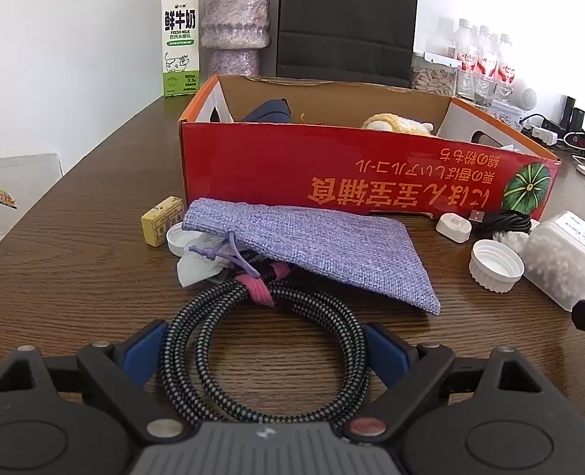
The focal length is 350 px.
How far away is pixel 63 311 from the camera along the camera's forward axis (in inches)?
6.26

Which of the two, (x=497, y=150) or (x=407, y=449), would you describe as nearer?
(x=407, y=449)

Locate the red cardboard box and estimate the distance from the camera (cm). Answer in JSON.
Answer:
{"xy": [363, 177], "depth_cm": 23.6}

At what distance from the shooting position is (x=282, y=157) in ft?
0.725

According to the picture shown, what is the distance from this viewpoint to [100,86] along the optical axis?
2.184 feet

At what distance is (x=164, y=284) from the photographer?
7.39 inches

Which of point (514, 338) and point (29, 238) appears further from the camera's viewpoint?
point (29, 238)

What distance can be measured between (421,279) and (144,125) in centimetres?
42.1

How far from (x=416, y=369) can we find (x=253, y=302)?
11.1 centimetres

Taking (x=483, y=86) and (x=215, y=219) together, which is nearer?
(x=215, y=219)

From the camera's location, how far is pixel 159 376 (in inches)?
5.19

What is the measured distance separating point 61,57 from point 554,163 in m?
0.938

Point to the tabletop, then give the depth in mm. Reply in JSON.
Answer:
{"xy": [75, 256], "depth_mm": 199}

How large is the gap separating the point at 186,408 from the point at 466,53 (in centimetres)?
80.6

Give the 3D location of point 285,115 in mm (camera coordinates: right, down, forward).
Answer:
(-5, -107, 292)

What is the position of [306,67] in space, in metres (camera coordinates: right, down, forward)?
(0.030, -0.311, 0.582)

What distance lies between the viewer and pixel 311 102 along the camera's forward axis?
16.47 inches

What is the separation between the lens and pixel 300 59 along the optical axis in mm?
574

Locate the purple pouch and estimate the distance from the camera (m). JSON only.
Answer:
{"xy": [312, 252], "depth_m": 0.167}

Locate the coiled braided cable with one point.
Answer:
[263,349]

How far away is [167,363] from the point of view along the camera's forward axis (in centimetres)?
12.4
